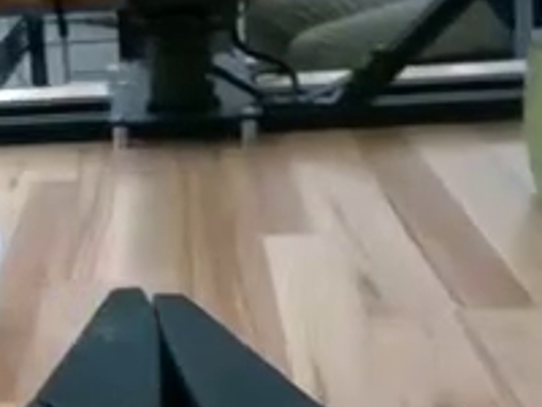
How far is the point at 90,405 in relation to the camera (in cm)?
7.3

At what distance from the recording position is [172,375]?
0.084m

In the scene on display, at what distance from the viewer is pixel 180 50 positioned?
73.4 centimetres

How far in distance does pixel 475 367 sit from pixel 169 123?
0.374 meters

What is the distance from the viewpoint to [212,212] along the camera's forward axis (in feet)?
1.960

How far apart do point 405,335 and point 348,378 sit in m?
0.050

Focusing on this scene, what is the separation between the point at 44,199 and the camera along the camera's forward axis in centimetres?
61.9

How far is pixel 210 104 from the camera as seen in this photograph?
756 millimetres

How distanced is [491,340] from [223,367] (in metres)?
0.387

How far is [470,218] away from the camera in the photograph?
0.588 meters

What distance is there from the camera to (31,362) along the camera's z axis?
427 mm

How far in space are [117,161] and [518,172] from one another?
29.1 cm

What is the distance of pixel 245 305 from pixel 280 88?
1.142 feet

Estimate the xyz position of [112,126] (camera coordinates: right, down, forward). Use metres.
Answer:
(-0.136, -0.066, 0.739)

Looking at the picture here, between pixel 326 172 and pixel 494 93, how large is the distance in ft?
0.647

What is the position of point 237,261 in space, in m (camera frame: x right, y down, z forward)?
(-0.023, 0.034, 0.529)

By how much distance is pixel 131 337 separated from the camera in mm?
90

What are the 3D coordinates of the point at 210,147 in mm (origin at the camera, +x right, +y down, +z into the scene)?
(-52, -45, 714)

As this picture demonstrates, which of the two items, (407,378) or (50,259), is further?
(50,259)
